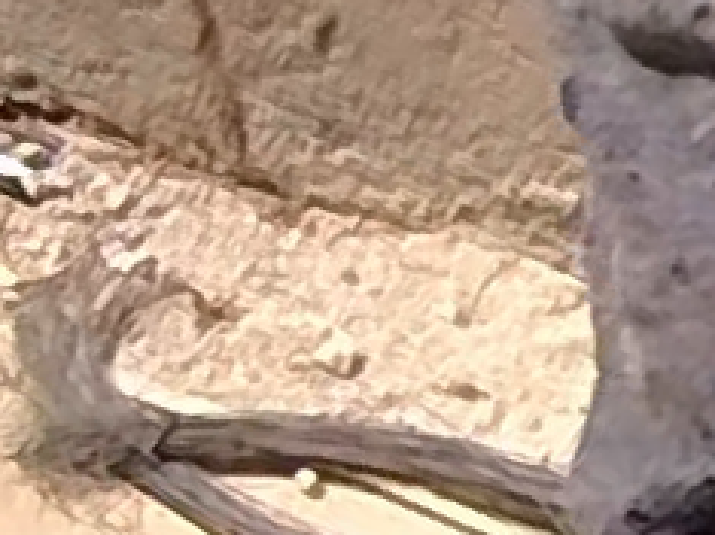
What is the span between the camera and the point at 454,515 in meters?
0.78

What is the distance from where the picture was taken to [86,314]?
2.858 feet

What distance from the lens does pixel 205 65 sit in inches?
36.91

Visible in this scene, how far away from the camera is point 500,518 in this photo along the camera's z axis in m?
0.78

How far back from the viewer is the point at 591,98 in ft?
0.92

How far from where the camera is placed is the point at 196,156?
974 millimetres

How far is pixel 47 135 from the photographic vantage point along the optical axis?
3.249 ft

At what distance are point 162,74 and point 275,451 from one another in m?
0.25

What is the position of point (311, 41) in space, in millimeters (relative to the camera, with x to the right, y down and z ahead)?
(-23, -116, 911)

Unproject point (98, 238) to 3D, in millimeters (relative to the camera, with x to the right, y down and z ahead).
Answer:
(-134, -15, 919)

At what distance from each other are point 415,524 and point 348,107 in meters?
0.24

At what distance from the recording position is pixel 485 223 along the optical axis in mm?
928

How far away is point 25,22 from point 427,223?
0.25 meters

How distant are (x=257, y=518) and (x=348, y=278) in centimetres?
18.1

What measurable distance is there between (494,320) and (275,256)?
4.65 inches

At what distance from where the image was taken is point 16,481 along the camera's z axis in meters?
0.78

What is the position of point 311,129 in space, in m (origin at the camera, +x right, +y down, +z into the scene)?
(-0.024, -0.073, 0.938)

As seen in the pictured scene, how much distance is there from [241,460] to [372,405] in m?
0.08
